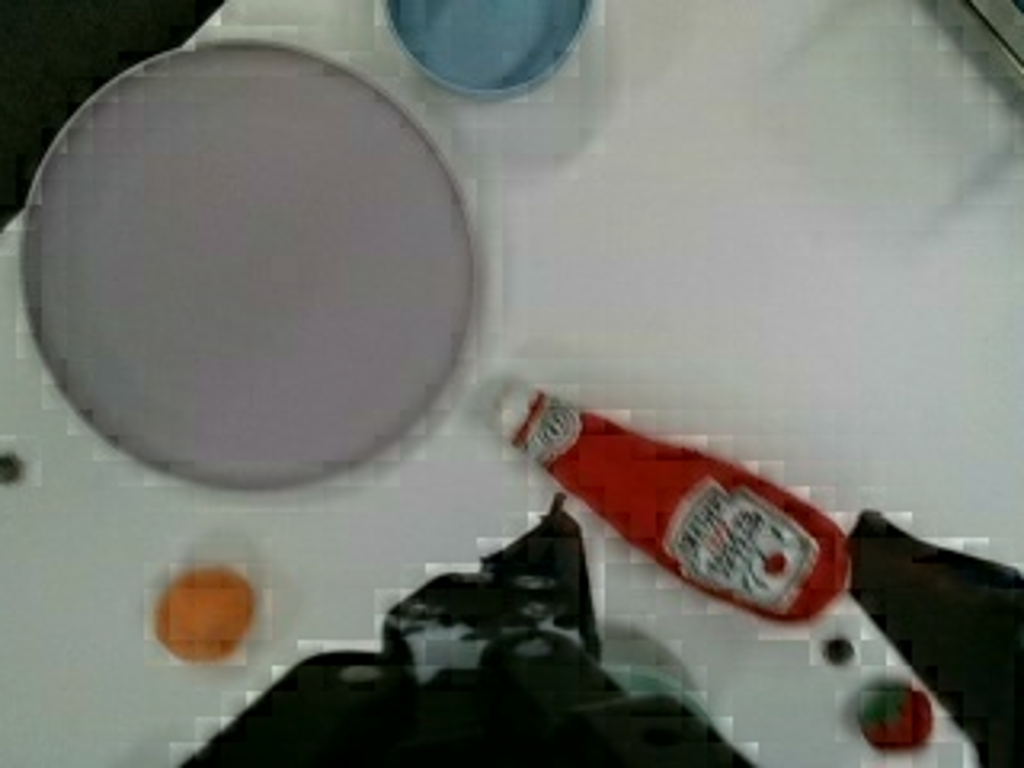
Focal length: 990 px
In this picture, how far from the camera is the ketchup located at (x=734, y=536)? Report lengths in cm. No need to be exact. 50 cm
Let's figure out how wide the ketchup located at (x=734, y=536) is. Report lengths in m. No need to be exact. 0.06 m
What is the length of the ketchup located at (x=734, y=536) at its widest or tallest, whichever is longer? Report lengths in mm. 198 mm
